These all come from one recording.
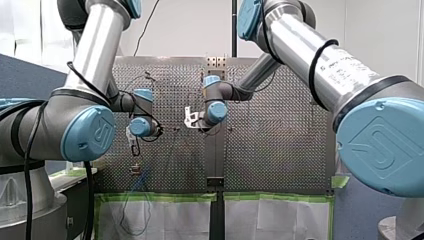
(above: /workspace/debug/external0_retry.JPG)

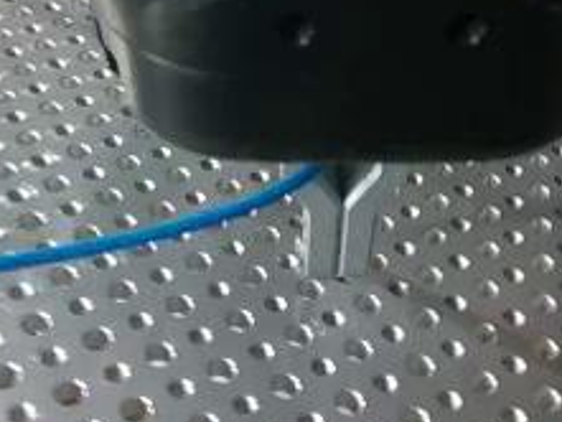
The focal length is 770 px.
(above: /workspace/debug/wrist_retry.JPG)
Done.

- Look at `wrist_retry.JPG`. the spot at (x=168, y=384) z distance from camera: 0.232 m
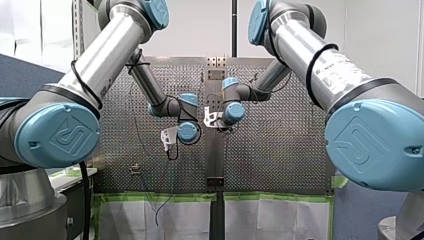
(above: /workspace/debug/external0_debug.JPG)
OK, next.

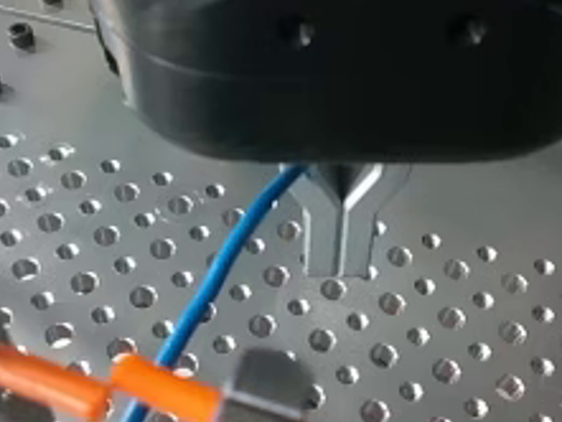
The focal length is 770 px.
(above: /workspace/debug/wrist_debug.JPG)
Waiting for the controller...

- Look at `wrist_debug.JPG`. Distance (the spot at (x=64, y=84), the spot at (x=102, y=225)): 0.072 m
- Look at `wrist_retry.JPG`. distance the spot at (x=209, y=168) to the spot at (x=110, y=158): 0.038 m
